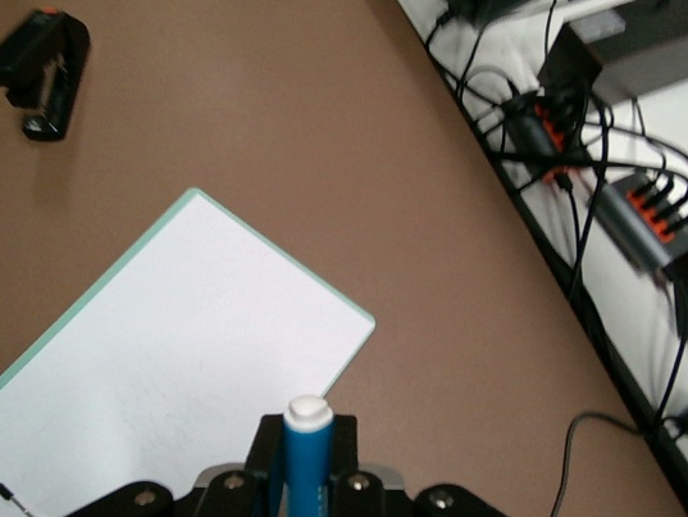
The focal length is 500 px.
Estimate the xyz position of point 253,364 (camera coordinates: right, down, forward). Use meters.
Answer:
(-0.077, 0.090, 0.419)

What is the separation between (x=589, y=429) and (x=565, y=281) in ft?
0.446

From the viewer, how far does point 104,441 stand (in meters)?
0.389

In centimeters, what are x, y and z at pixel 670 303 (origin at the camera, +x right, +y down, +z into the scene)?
(31.4, 4.3, 47.2)

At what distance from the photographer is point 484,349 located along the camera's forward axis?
439 mm

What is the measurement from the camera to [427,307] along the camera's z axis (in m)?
0.451

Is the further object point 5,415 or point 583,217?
point 583,217

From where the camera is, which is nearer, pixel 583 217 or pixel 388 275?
pixel 388 275

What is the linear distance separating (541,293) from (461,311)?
0.262ft

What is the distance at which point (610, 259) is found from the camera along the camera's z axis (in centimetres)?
48.8

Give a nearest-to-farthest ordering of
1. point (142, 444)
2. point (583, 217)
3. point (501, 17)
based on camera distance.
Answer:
point (142, 444)
point (583, 217)
point (501, 17)

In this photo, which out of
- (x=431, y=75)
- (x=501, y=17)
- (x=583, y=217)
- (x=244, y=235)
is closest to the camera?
(x=244, y=235)

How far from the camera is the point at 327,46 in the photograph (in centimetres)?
55.9

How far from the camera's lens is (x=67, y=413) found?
1.298 feet

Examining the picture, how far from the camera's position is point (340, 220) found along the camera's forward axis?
18.83 inches

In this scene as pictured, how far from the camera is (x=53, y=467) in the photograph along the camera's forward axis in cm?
38.0

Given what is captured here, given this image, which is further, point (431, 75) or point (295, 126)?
point (431, 75)

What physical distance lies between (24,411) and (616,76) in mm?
624

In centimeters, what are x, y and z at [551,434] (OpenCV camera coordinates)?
(17.6, 14.9, 41.4)

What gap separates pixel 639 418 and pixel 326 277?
304mm

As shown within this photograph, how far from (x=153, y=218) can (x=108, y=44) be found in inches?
8.85

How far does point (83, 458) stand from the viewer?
38.3 cm

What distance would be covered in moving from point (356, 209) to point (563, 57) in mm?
268
